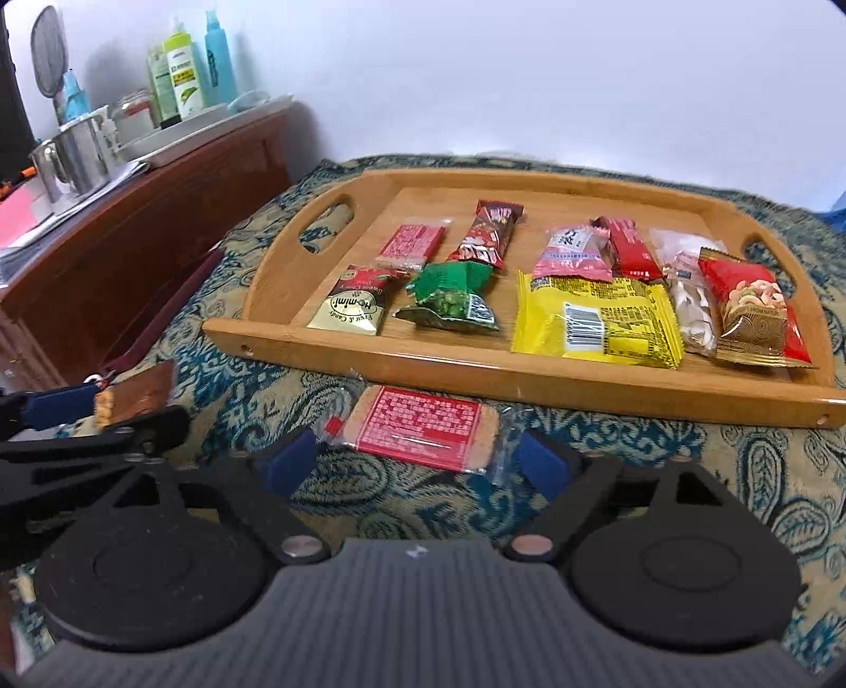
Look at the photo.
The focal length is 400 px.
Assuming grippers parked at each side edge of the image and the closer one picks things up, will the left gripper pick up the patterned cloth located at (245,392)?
yes

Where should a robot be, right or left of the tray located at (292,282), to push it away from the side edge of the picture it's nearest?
left

